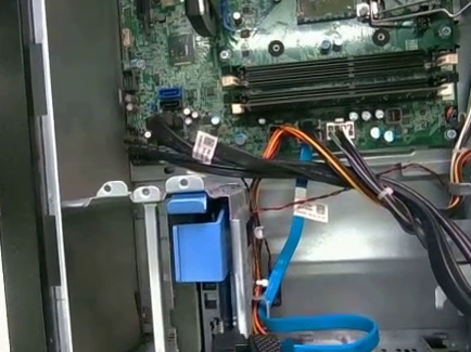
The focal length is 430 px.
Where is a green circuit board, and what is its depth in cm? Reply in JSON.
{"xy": [305, 21], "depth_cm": 31.6}
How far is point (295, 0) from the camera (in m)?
0.318
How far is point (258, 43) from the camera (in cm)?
32.4
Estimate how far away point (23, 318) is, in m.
0.190
